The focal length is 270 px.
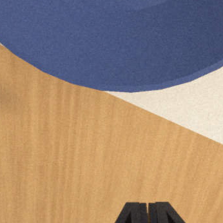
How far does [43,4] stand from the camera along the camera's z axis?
0.405 ft

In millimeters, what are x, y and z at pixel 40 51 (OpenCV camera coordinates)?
(-31, -26, 121)

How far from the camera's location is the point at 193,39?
0.118 m

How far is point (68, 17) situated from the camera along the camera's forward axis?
0.411 feet

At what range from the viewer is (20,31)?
0.120m

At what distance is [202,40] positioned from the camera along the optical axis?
11.7 cm

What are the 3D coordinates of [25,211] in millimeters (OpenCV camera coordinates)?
(-60, 71, 192)

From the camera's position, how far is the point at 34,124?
16.3cm

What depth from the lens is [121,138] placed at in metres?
0.162

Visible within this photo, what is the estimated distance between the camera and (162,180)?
0.564 ft

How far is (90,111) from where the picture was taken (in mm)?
157

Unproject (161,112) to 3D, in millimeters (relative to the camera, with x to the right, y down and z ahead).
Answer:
(28, 1, 150)
